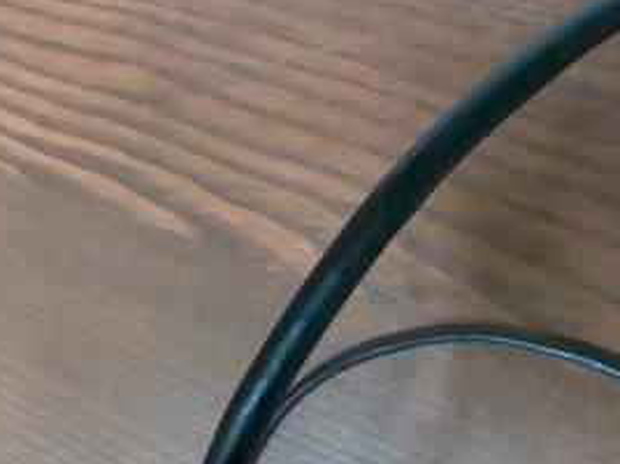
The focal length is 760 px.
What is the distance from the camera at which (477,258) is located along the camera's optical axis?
24.3cm

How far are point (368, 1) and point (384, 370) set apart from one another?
127 mm

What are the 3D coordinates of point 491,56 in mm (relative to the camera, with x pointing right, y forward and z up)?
(57, 258, 57)

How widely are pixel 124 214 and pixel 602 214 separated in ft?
0.512

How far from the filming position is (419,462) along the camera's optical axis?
23.2 centimetres

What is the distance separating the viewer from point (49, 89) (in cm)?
28.6

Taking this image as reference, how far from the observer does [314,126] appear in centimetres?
26.3

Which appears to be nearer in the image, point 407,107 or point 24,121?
point 407,107

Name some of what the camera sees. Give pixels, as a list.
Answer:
- thin black cable (611, 363)
- thick black cable (449, 145)

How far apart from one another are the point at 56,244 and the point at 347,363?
11.5 cm

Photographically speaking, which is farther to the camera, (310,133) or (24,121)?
(24,121)

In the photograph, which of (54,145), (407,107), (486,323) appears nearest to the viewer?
(486,323)

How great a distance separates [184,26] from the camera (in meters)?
0.281

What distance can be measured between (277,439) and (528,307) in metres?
0.087

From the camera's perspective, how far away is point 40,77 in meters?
0.288

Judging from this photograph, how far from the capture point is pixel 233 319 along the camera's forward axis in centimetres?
25.2

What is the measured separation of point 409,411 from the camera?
0.236m

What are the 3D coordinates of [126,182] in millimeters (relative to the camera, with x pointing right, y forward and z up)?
(-67, 271, 18)
